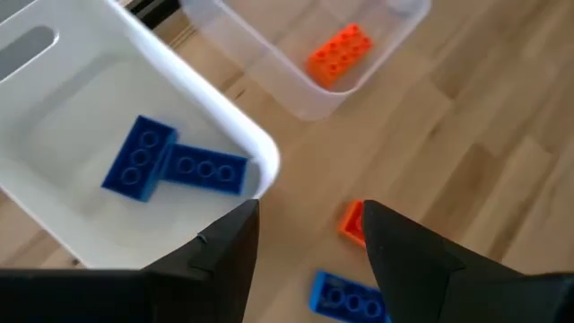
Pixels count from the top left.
If this photo were flipped upside down, would the orange block near <334, 58> appear below the blue block near <134, 175>?
Answer: Yes.
In the picture, is moving to the blue block near <134, 175> from the centre a move towards or away from the left edge?
Answer: Towards.
In a mirrored copy of this image, which would be further right, the blue block near <134, 175> or the orange block near <334, 58>?
Answer: The blue block.
